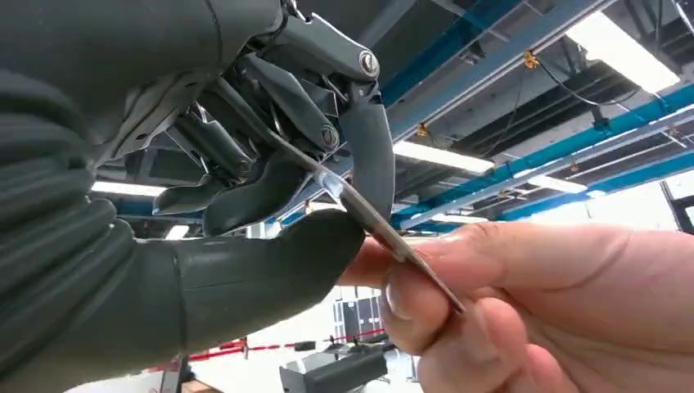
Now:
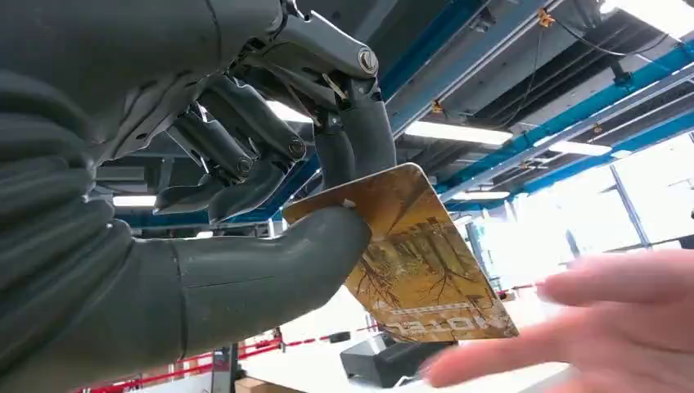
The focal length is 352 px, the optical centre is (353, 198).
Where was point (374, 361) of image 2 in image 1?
[303, 379]
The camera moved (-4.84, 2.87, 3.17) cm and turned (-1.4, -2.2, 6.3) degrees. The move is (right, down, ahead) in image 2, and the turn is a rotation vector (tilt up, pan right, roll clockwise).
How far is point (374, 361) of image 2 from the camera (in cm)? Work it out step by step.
Match in image 1: (303, 379)
Lens distortion: small
Corrected for the turn = (303, 379) rotated by (1.4, 2.2, -6.3) degrees = (337, 371)
Parallax in x = 337 - 374 = -37 px
Pixels from centre = 337 - 353 = -16 px
Depth = (focal length × move right - pixels from centre × move ahead) / parallax = (352 × (-4.84) - (-16) × 3.17) / (-37) = (-1703.68 - (-50.72)) / (-37) = -1652.96 / (-37) = 44.7 cm
